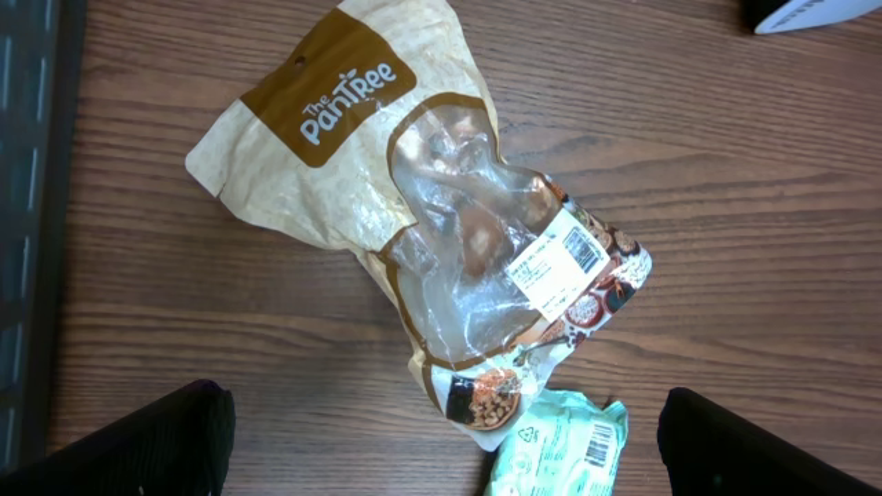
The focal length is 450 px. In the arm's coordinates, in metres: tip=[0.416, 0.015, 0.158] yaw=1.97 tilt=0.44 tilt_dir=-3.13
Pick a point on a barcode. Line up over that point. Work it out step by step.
Barcode: at (600, 444)
Where the gripper would land: (394, 303)
Error right in the image: about 0.122 m
Error up in the image: about -0.089 m
Image right, in the arm's axes = (cos(yaw), sin(yaw)) = (cos(1.97), sin(1.97)) = (-0.389, 0.921)
Image up, in the arm's axes = (-sin(yaw), cos(yaw)) = (-0.921, -0.389)
Move = error right * image right + error up * image up = 0.122 * (-0.389, 0.921) + (-0.089) * (-0.921, -0.389) = (0.035, 0.147) m
Goal = tip + move = (0.416, 0.015) + (0.035, 0.147) = (0.451, 0.162) m
Distance to move = sqrt(0.035^2 + 0.147^2) = 0.151 m
Lined up to begin with (within 0.02 m)? 0.151 >= 0.02, so no
